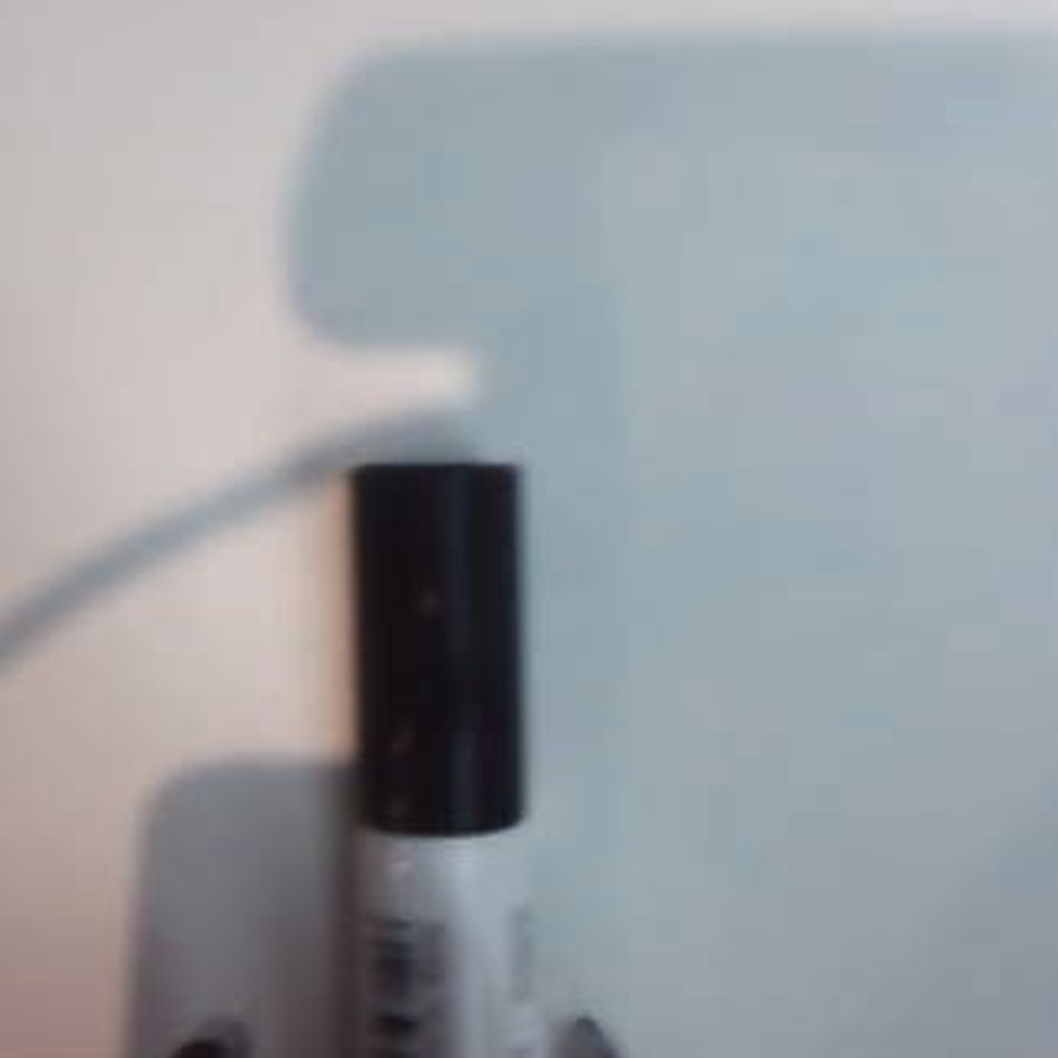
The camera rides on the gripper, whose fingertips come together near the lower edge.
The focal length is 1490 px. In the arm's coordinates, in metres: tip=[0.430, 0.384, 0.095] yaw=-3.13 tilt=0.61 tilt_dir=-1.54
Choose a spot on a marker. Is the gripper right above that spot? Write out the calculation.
Marker: pixel (433, 769)
Going straight down, the gripper lands at: (444, 934)
Error right in the picture ≈ -0.001 m
Error up in the picture ≈ 0.013 m
Picture right, in the arm's axes = (cos(yaw), sin(yaw)) = (cos(-3.13), sin(-3.13)) = (-1.000, -0.012)
Picture up, in the arm's axes = (-sin(yaw), cos(yaw)) = (0.012, -1.000)
Move = error right × picture right + error up × picture up = -0.001 × (-1.000, -0.012) + 0.013 × (0.012, -1.000) = (0.001, -0.013) m
New position = tip + move = (0.430, 0.384) + (0.001, -0.013) = (0.431, 0.371) m
Length of the move = √(0.001² + (-0.013)²) = 0.013 m
Lined up (within 0.02 m)? 0.013 < 0.02, so yes
